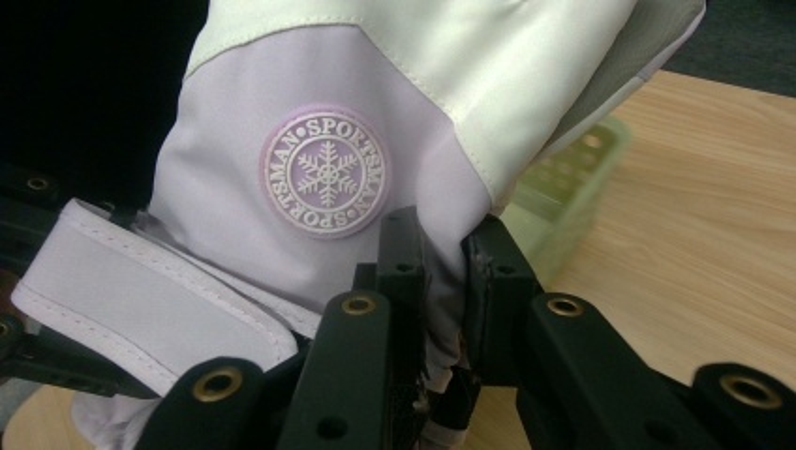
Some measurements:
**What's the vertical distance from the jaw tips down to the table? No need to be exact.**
17 cm

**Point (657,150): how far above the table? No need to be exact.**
0 cm

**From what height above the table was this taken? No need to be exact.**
26 cm

